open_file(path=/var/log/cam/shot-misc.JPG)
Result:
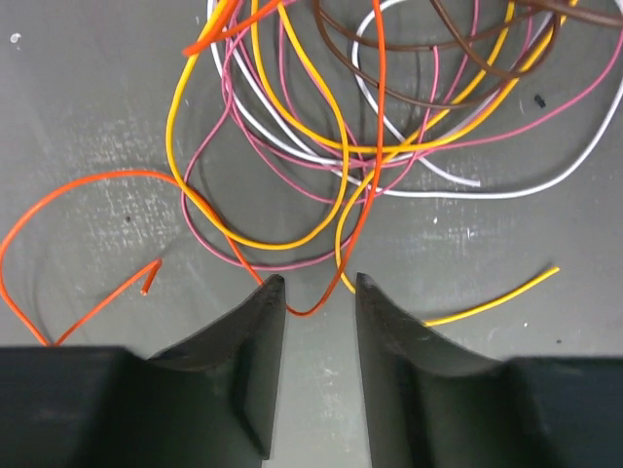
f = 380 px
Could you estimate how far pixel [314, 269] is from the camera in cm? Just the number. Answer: 16.7
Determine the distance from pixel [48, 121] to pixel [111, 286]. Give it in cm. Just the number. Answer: 7.1
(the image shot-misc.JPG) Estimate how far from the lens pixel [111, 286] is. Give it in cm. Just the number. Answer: 16.7
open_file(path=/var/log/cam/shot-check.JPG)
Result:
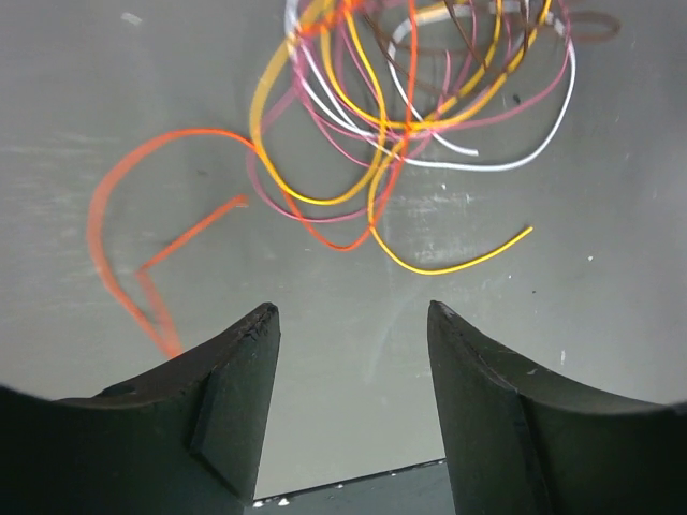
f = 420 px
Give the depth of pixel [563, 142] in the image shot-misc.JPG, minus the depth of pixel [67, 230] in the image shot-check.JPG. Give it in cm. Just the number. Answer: -5.5
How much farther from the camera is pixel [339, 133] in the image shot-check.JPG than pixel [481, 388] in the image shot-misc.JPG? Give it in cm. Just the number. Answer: 17.2
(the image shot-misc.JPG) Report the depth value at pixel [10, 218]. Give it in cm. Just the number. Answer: 15.4
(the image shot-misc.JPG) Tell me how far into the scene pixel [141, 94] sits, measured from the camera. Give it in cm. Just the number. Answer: 13.9
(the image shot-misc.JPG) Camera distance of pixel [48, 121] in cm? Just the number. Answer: 14.1
